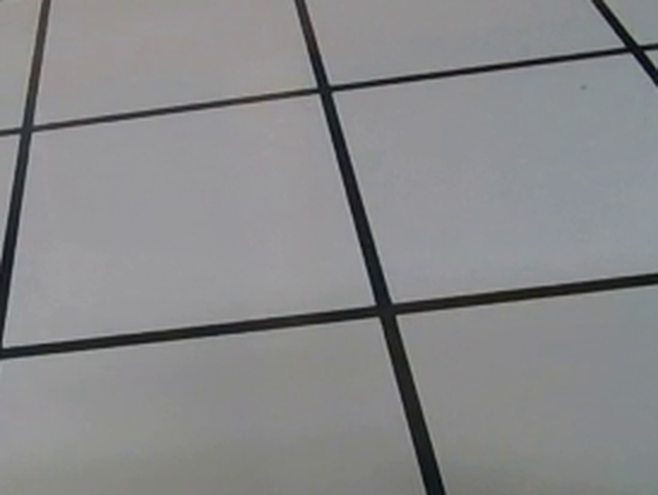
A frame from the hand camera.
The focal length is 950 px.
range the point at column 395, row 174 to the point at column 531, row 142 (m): 0.042
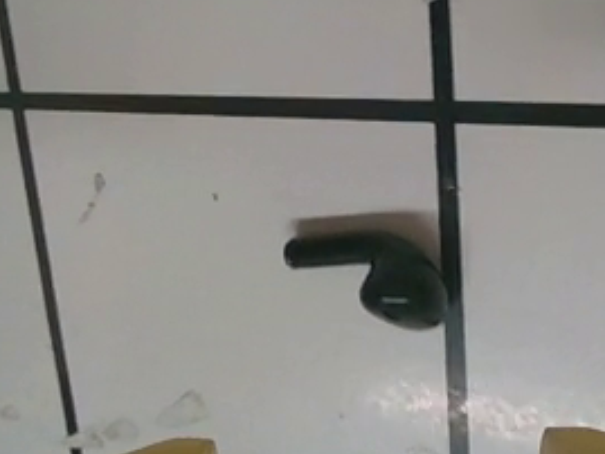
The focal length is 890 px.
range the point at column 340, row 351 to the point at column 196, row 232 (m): 0.038
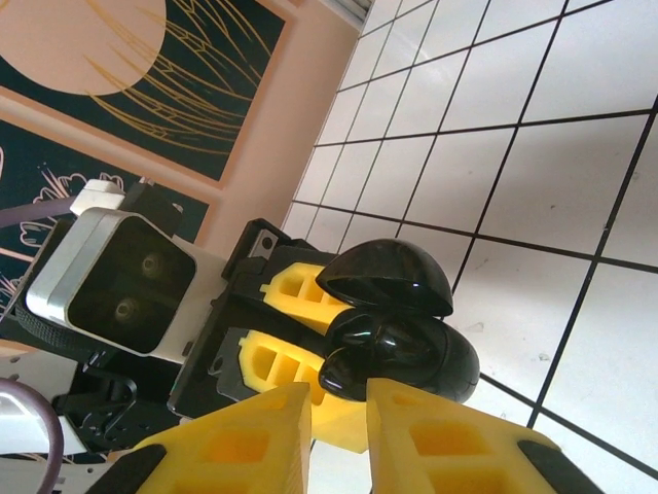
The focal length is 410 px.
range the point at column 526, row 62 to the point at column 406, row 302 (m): 0.339
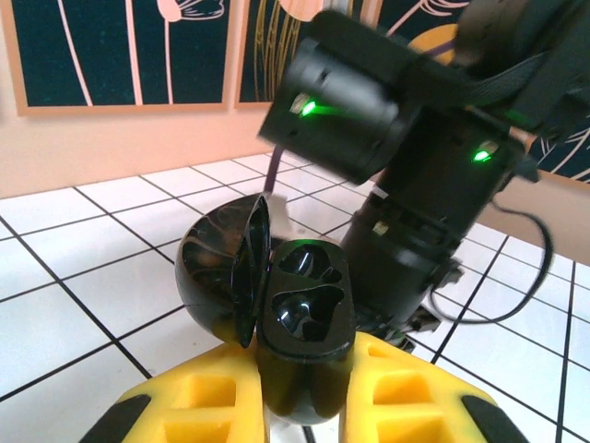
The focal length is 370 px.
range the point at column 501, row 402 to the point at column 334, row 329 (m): 0.307
